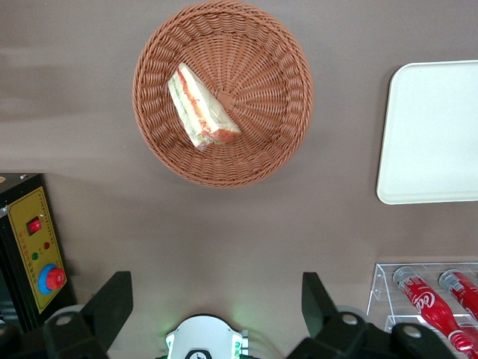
Query: Sideways bump of the sandwich with the gripper: leading edge is right or left, camera view?
Result: Left
Query: If someone said the camera shows the sandwich on the gripper's left, would you disagree or agree?
Result: Agree
